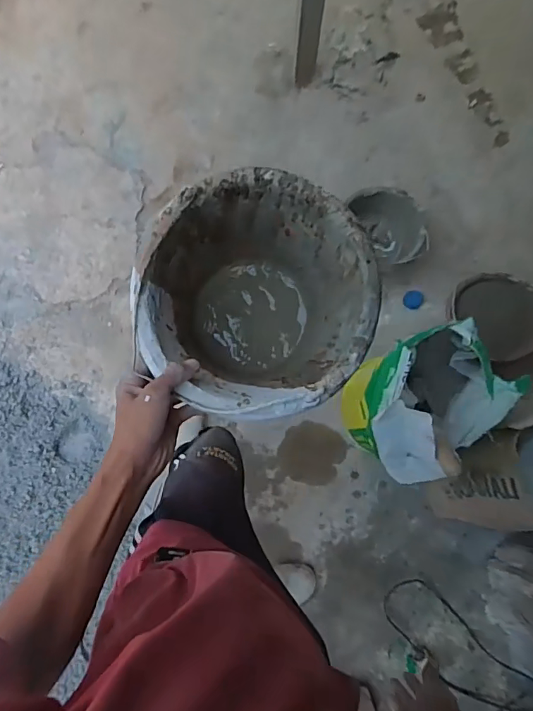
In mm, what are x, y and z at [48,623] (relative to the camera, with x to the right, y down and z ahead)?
(-184, 227, 356)

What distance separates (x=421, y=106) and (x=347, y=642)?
5.483ft

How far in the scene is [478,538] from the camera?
4.473 ft

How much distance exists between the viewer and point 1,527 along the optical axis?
1.125m

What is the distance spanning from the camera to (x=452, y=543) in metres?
1.375

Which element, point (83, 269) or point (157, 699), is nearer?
point (157, 699)

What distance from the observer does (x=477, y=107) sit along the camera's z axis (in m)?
1.690

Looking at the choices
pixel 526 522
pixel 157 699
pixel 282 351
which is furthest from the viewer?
pixel 526 522

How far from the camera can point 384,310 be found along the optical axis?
1531 millimetres

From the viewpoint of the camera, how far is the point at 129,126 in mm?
1588

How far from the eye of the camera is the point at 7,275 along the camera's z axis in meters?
1.472

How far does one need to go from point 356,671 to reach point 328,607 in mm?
171

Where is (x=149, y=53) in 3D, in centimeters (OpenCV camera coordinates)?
(-41.8, -101.8, 165.2)

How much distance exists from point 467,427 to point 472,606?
0.624 m

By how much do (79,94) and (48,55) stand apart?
0.199 meters

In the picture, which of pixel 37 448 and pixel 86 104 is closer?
pixel 37 448

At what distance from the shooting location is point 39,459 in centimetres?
127.5

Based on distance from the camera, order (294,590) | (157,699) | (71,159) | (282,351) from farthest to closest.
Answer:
(71,159) > (294,590) > (282,351) > (157,699)

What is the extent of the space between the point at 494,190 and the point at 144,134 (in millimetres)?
1118

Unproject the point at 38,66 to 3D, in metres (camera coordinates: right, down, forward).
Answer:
(-0.811, -0.997, 1.627)

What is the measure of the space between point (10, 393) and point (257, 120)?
1.194 metres

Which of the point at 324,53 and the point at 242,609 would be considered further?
the point at 324,53

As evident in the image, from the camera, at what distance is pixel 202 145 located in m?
1.584
